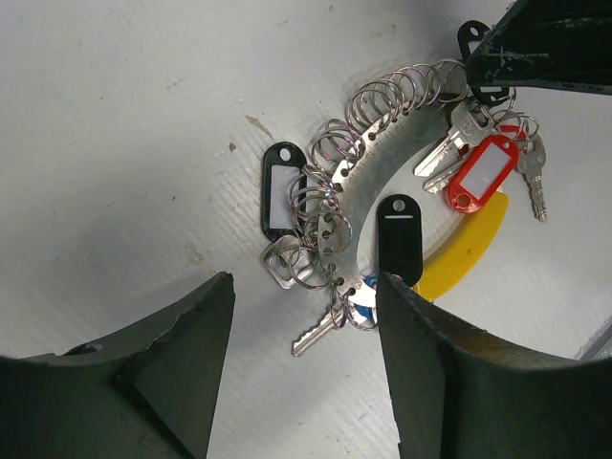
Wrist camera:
can u tell if the black tag at pixel (400,236) is left or right of gripper
1) right 2) left
1
The gripper needs to line up with the red-tagged key at pixel (493,158); what side-to-side move does that take?
1) left 4 inches 2) right 4 inches
2
Tell me whether the jaws would still fall short of the red-tagged key at pixel (493,158) once pushed 5 inches along their axis.
1) Yes 2) No
2
Question for the scene: gripper goes 3 inches ahead in its facing direction — is the black tag at pixel (400,236) still beyond it?
1) No 2) Yes
1
